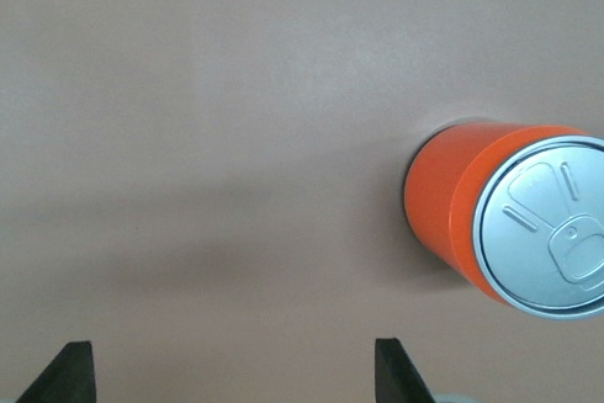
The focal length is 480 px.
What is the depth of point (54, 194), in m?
0.63
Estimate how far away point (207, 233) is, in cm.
62.9
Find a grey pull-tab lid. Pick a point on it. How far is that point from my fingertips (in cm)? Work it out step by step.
Where the fingertips would meet: pixel (235, 346), depth ≈ 16.4 cm
Grey pull-tab lid: pixel (563, 238), depth ≈ 41.9 cm
Forward = object depth − fingertip depth = 41.9 − 16.4 = 25.5 cm
Right of the fingertips ≈ 27.4 cm
Down from the fingertips ≈ -0.2 cm
Distance = √(forward² + right² + down²) = √(25.5² + 27.4² + (-0.2)²) = 37.4 cm
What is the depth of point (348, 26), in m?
0.59
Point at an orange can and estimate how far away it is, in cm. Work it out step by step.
Location: (539, 211)
Opposite edges: (526, 311), (536, 126)
Size in the image = √((536 − 526)² + (311 − 126)²) = 185 px
Actual size ≈ 16.8 cm
Distance from the camera = focal length × actual size / size in the image = 480 × 16.8 / 185 = 43.6 cm
